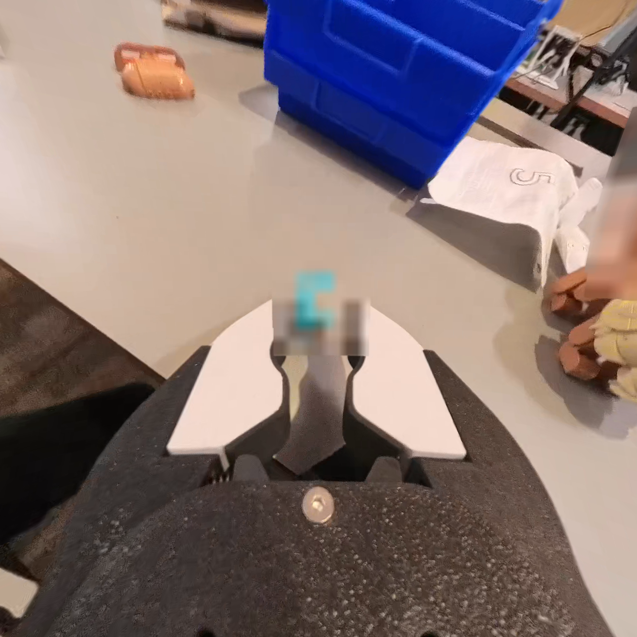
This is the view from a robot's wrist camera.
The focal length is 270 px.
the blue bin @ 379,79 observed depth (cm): 22
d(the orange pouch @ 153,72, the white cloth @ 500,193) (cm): 34
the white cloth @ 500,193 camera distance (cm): 25
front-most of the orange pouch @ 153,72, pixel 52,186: pixel 52,186
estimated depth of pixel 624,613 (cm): 13
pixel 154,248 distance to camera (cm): 17
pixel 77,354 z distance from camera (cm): 89
